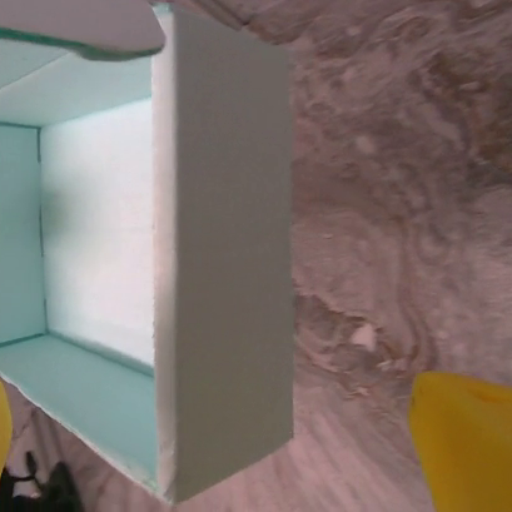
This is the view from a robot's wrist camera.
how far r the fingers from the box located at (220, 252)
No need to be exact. 3 cm
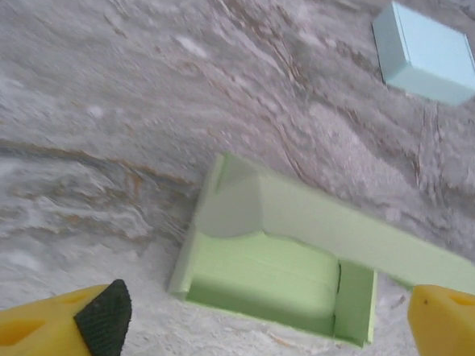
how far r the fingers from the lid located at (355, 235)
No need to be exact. 6 cm
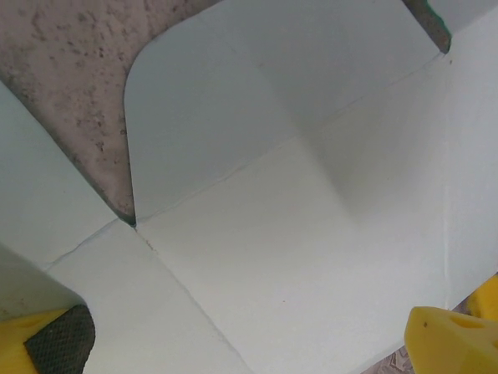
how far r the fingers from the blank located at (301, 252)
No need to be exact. 4 cm
